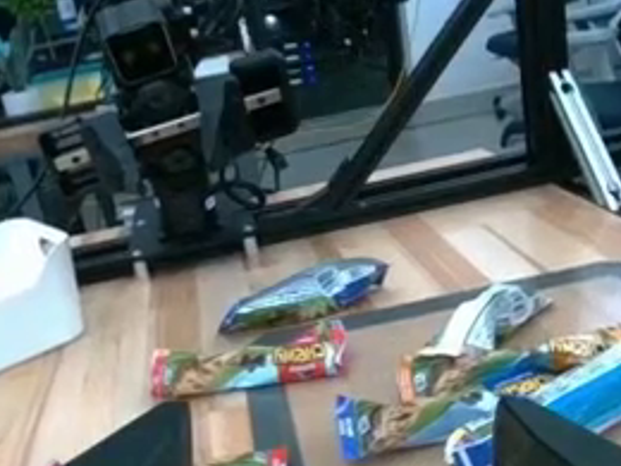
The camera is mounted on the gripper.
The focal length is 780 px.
Q1. In terms of depth, which comes first from the camera: the surface at (514,168) or the surface at (294,354)? Tell me briefly.
A1. The surface at (294,354).

Q2. What depth would a depth sensor at the camera report for the surface at (254,383)? Tell me briefly.
A2. Approximately 0.487 m.

Q3. Compare the surface at (163,108) with the surface at (552,218): which one is closer to the camera? Tell me briefly.
A3. The surface at (163,108), it seems.

Q4. The surface at (531,206) closer than 1 m to the lens?
A4. Yep

Q5. What's the z-distance of the surface at (142,225) from the camera? Tell me briefly.
A5. Depth: 0.785 m.

